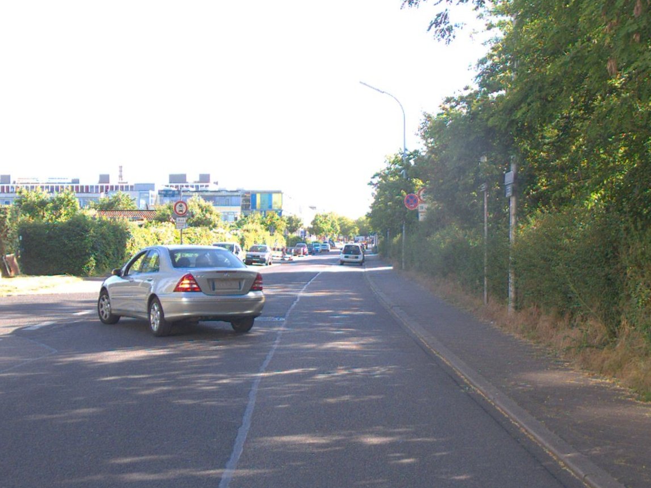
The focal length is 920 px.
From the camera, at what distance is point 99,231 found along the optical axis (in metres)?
37.6

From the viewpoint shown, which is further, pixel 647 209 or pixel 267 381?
pixel 647 209

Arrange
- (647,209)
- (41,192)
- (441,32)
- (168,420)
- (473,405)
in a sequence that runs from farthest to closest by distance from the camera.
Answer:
(41,192) → (647,209) → (441,32) → (473,405) → (168,420)

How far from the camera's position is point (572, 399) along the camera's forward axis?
27.9 ft

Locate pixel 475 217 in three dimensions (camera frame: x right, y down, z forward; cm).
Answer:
(402, -68, 2466)

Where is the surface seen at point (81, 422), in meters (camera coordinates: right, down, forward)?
(-2.01, 1.41, 7.57)

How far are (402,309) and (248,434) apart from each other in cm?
1264

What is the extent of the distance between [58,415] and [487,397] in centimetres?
400

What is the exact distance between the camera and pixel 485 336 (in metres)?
13.8

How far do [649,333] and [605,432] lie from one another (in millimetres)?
3536

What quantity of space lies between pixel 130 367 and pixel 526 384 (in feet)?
14.9

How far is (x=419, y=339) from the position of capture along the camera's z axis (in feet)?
46.3

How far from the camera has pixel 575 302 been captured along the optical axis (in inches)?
528

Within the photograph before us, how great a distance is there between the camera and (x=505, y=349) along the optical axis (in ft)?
40.2

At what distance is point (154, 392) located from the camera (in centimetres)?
905

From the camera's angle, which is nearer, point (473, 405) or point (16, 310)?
point (473, 405)

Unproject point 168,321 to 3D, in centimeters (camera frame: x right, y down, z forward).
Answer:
(-250, 117, 1462)

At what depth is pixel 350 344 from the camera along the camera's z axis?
43.1ft

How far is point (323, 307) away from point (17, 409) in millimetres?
11780

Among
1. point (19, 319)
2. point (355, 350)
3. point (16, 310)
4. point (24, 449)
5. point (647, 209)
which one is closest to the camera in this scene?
point (24, 449)

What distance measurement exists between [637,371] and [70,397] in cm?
572

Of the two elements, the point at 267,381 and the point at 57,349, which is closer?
the point at 267,381

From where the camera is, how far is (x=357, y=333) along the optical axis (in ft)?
48.3
